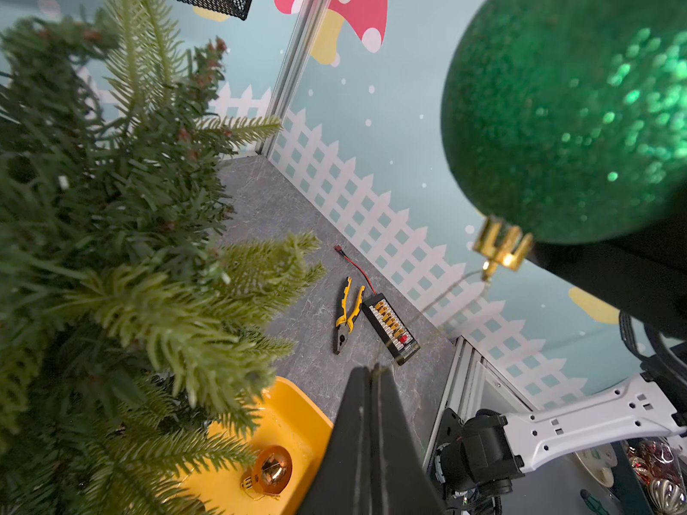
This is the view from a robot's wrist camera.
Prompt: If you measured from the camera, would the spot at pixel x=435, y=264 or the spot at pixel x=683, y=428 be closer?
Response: the spot at pixel x=683, y=428

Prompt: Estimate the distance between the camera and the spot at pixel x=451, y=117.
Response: 63 mm

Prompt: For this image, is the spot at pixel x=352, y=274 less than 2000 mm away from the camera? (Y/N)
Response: Y

